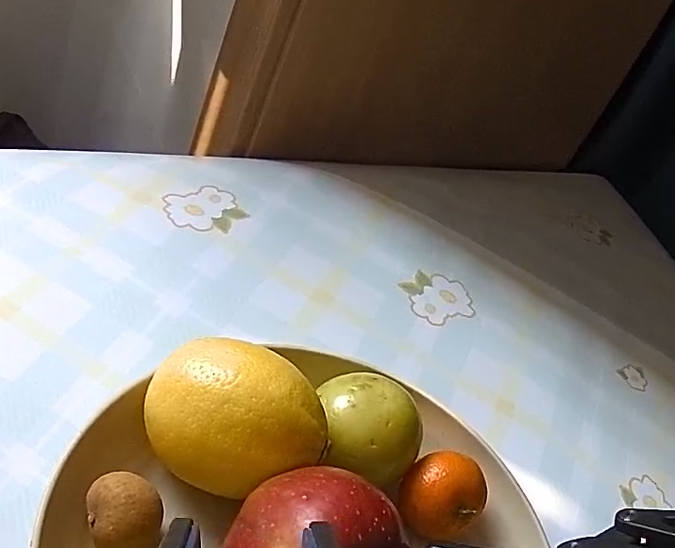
How far is point 227,276 located from point 197,63, in millimeters?

They're about 248 mm apart.

between point 227,276 and point 197,63 which is further from camera

The farther one is point 197,63.

Determine the additional camera distance of point 203,148 over point 281,515. Give it in millimeters.

About 307 mm further away.

Between point 334,419 and point 182,281, which is at greater depth?

Point 182,281 is the more distant one.

Tell me how far into the scene point 617,120 sits, measured from the camera. Give it in millimeters.

About 588 mm from the camera.

